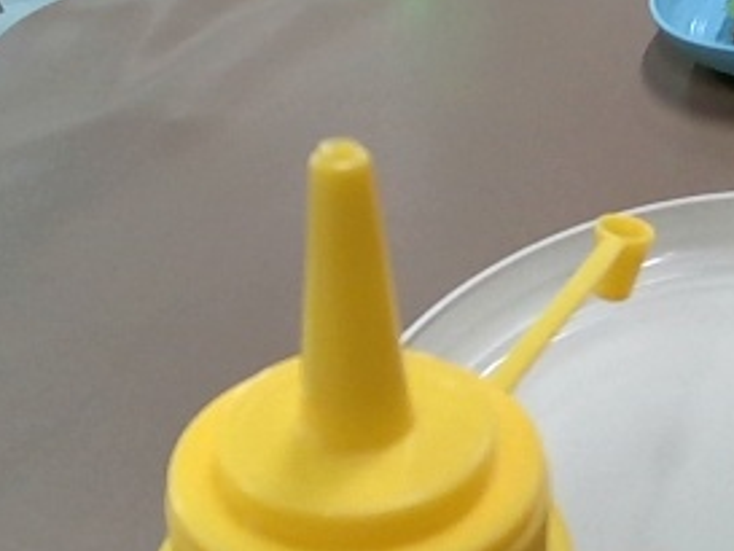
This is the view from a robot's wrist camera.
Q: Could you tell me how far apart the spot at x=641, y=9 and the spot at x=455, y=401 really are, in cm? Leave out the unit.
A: 49.8
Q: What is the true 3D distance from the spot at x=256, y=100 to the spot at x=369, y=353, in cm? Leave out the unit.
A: 56.2
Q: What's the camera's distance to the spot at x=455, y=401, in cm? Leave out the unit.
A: 10.4
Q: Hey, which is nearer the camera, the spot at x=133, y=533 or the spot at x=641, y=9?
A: spot at x=133, y=533
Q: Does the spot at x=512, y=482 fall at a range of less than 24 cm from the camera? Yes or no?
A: Yes.
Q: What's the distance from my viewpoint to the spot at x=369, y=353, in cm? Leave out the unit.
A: 9.6
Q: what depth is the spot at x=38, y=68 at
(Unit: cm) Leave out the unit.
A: 89.7
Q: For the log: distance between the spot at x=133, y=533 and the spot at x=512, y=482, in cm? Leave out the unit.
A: 26.7
